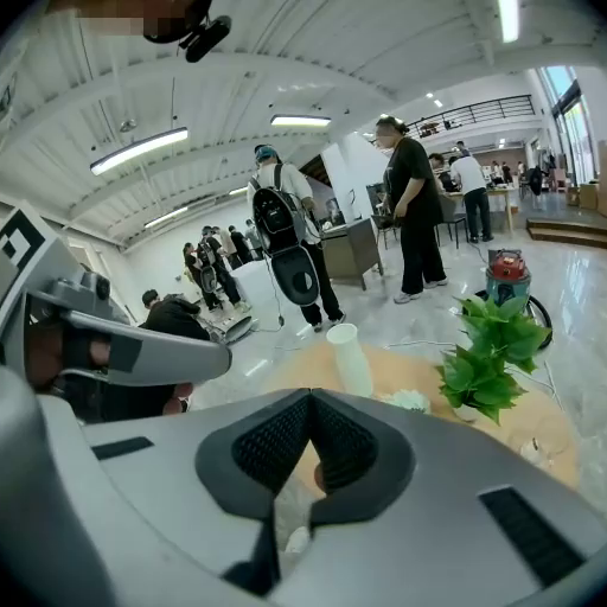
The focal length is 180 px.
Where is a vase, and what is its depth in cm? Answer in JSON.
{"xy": [349, 359], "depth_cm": 44.8}
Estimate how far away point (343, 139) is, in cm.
345.1
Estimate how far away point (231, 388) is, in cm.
144.7
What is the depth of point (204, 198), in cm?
416.9
